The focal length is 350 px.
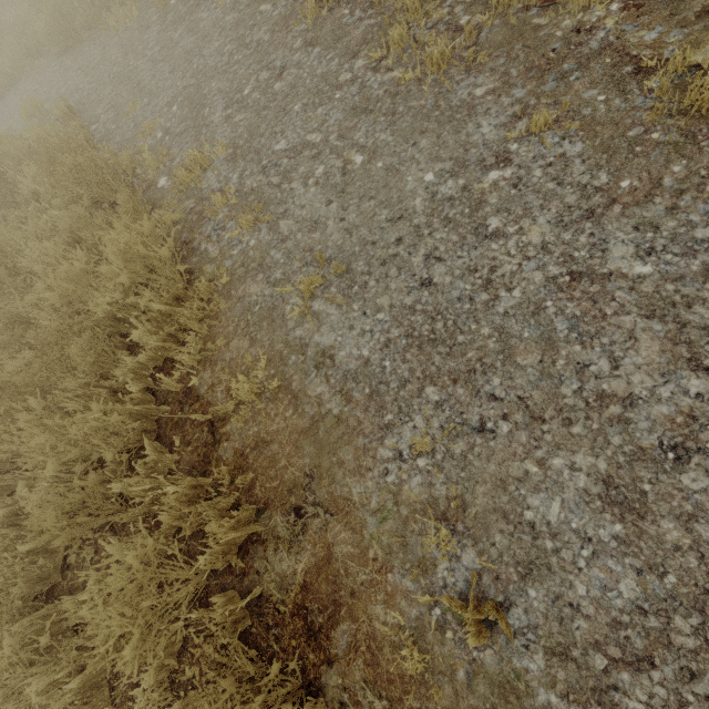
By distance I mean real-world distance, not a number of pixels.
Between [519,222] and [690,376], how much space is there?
123cm

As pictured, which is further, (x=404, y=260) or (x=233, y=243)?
(x=233, y=243)

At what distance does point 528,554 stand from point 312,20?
564cm

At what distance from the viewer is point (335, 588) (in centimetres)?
198

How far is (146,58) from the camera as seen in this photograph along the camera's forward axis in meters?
6.13

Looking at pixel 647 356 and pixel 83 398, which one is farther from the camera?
pixel 83 398

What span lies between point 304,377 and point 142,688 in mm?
2098

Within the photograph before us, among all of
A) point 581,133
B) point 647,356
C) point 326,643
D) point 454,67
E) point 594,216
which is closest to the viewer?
point 647,356

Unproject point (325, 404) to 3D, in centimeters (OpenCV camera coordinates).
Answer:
(-20, 34, 240)

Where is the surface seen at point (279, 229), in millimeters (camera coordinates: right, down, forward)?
(-672, -1121, 3188)

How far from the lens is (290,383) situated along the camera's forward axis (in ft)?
8.44

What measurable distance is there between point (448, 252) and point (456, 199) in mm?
426

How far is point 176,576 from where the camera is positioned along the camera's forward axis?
6.97 ft

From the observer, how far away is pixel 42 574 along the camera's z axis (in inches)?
111

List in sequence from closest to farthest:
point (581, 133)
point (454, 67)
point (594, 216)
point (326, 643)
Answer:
point (326, 643) < point (594, 216) < point (581, 133) < point (454, 67)

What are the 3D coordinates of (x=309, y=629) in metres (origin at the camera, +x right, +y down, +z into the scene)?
(-0.25, 1.53, 1.96)

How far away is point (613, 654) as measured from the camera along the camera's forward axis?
1.45 metres

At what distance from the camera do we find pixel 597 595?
1.53m

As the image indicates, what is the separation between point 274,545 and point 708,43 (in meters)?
4.02

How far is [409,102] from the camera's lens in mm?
3043

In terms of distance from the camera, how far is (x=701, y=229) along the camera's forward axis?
1824mm

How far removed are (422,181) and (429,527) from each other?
2.38 meters

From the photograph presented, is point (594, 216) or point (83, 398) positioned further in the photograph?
point (83, 398)
